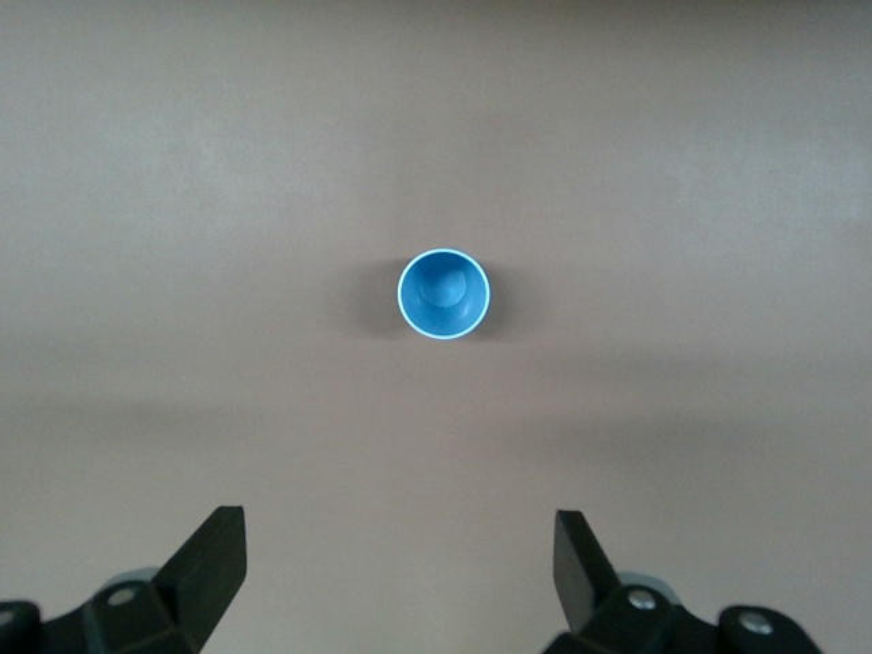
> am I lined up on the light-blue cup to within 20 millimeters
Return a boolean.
False
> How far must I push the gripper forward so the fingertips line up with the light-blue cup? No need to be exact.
402 millimeters.
